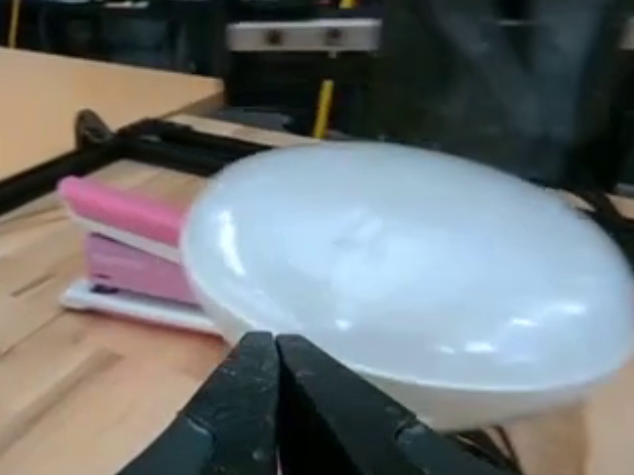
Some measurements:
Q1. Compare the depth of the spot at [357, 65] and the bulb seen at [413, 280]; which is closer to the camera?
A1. the bulb seen at [413, 280]

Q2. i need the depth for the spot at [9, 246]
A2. 44.2 centimetres

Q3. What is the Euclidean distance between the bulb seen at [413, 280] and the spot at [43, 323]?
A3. 30.3 centimetres

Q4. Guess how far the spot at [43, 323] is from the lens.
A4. 36.4 centimetres

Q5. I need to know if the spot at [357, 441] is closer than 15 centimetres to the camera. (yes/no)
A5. yes

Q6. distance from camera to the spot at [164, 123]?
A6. 65.8 centimetres

